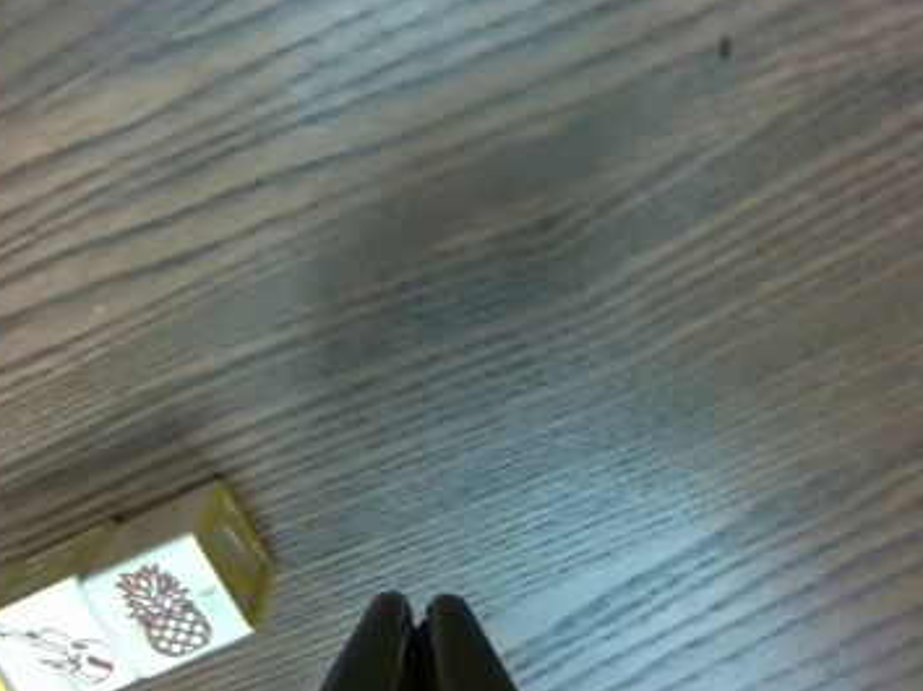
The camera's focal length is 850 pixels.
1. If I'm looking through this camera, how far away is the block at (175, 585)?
Depth: 19.0 cm.
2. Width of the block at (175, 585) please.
Around 4.0 cm, I'd say.
